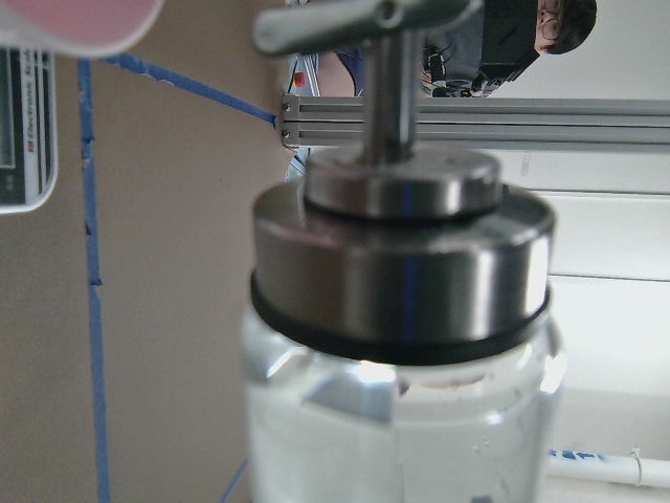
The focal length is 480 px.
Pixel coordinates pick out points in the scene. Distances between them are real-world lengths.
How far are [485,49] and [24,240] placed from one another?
116.6cm

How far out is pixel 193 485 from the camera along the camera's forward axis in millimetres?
422

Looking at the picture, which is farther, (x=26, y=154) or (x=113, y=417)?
(x=113, y=417)

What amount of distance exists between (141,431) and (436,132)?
1.474ft

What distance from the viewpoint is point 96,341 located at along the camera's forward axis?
0.278m

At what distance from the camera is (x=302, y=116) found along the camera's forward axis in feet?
1.993

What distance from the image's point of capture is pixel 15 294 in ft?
0.715

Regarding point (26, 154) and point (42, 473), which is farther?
point (42, 473)

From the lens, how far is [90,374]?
10.80 inches

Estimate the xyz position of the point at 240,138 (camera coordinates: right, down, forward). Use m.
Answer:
(-0.097, -0.112, 0.489)

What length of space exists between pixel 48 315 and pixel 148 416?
0.433 ft

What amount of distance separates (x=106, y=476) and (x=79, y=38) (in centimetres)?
29.4

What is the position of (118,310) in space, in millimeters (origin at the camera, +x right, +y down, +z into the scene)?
(-134, 37, 299)

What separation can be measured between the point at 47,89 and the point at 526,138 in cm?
51.2

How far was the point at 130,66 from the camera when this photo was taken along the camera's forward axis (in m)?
0.295

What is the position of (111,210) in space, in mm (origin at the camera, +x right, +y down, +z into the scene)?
(-133, -23, 285)

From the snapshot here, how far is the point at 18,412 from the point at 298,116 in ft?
1.527

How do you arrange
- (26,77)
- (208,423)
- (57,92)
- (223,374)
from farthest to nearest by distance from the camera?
(223,374), (208,423), (57,92), (26,77)

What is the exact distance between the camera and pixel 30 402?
0.758 ft

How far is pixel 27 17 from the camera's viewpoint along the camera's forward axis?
0.235 ft

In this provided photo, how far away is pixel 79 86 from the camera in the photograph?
252 millimetres

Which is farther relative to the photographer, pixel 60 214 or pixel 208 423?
pixel 208 423

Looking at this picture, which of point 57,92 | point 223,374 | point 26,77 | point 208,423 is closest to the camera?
point 26,77
